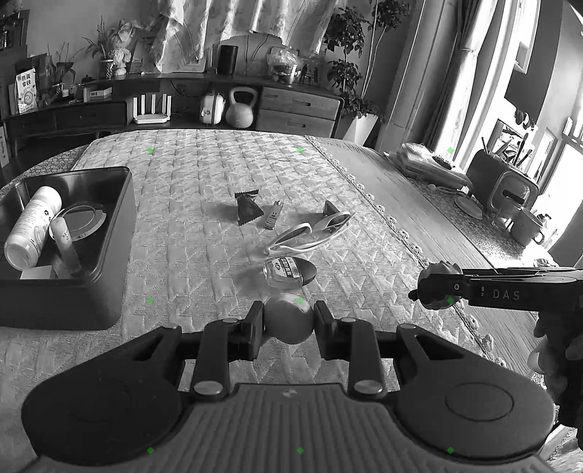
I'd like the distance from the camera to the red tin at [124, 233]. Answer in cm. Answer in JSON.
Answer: {"value_cm": 23.8}
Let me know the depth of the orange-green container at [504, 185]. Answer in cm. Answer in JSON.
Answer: {"value_cm": 51.0}
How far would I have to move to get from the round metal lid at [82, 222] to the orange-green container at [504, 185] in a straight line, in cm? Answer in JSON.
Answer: {"value_cm": 81.2}
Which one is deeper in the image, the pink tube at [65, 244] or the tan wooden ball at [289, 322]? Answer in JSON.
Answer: {"value": "pink tube"}
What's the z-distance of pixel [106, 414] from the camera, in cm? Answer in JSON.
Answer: {"value_cm": 4.3}
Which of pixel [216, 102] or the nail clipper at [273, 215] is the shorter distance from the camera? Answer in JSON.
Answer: {"value": "nail clipper at [273, 215]"}
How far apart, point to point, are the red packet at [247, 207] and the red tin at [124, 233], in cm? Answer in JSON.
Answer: {"value_cm": 15.4}
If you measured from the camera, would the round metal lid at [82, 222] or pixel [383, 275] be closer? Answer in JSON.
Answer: {"value": "round metal lid at [82, 222]"}
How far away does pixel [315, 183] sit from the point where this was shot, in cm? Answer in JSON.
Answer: {"value_cm": 46.2}
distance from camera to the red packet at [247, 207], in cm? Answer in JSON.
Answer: {"value_cm": 33.6}
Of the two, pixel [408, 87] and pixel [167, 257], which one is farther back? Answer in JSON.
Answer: {"value": "pixel [408, 87]"}
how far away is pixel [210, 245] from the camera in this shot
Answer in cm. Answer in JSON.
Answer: {"value_cm": 29.3}
